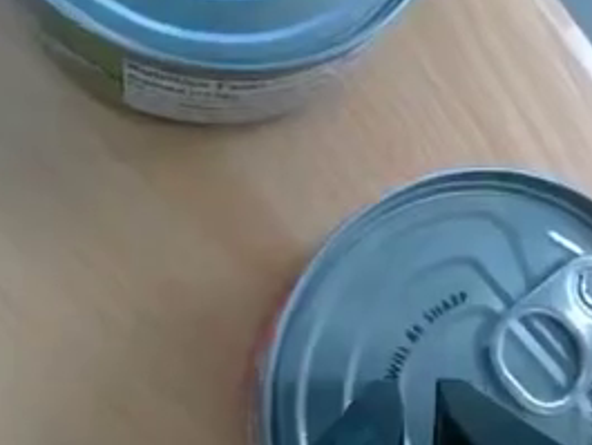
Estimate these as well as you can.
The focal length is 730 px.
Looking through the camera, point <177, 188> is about 14.9 centimeters away.
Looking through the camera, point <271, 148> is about 15.5 centimeters away.
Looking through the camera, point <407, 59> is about 16.5 centimeters away.
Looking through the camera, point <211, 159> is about 15.2 centimeters away.
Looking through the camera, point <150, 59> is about 11.7 centimeters away.
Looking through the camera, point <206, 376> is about 14.3 centimeters away.
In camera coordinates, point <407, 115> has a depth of 16.3 centimeters.
